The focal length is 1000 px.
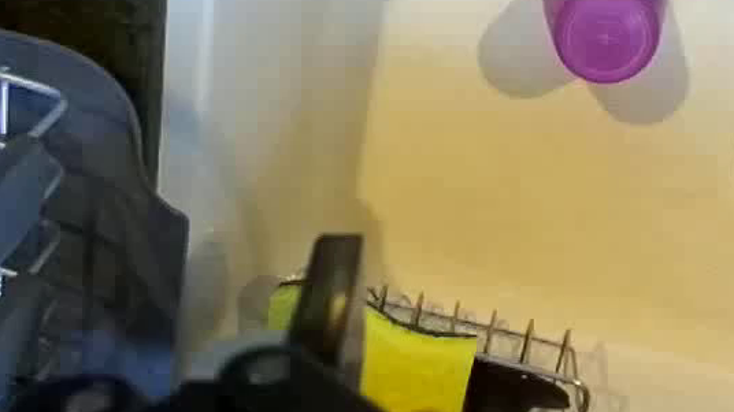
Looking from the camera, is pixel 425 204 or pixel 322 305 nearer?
pixel 322 305

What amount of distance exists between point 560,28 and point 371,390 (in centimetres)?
22.5

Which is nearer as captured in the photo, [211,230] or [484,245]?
[211,230]

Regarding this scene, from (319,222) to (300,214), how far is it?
25 millimetres

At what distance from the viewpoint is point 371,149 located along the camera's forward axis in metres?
0.68

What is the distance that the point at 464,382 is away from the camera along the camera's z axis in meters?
0.55

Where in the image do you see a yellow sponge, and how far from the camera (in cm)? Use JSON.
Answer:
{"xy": [415, 366], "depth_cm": 54.9}

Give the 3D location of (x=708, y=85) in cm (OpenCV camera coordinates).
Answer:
(21.6, -7.6, 62.0)

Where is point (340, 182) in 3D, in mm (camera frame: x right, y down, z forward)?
(-18, -16, 691)

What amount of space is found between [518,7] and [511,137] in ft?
0.29

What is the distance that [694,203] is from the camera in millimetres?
657

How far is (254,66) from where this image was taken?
0.55m

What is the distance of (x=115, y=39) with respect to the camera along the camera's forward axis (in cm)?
45.3

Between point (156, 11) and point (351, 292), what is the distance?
1.113 ft

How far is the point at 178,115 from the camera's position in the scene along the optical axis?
1.625 ft

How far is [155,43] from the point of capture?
46.2 centimetres

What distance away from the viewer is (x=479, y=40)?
63.6 cm
